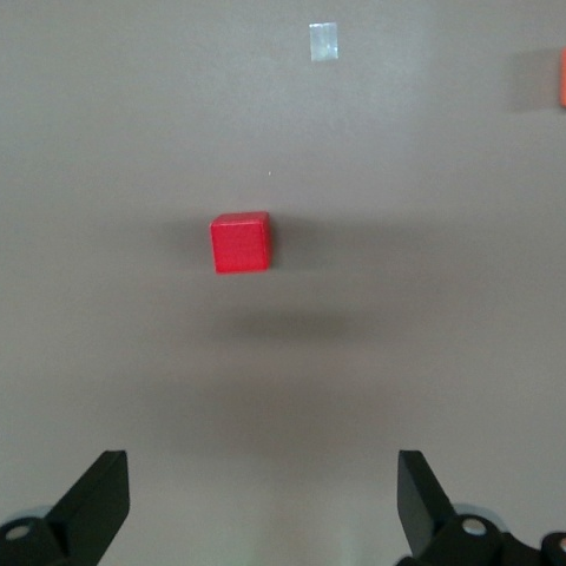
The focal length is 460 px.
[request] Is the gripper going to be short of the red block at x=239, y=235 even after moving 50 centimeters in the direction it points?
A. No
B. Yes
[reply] A
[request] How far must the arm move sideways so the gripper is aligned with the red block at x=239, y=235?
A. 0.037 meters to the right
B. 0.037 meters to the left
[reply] B
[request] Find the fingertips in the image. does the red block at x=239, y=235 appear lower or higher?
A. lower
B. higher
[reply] B
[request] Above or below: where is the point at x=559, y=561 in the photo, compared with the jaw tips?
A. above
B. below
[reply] B
